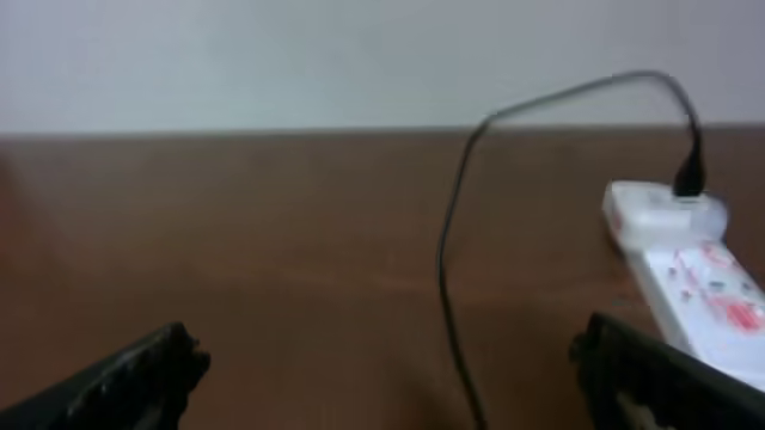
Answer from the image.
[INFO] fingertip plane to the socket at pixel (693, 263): 0.166 meters
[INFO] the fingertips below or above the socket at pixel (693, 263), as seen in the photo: below
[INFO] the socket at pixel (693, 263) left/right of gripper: right
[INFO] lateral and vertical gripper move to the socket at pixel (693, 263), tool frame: 0.226 meters to the right; 0.077 meters down
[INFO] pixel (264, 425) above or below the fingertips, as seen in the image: below
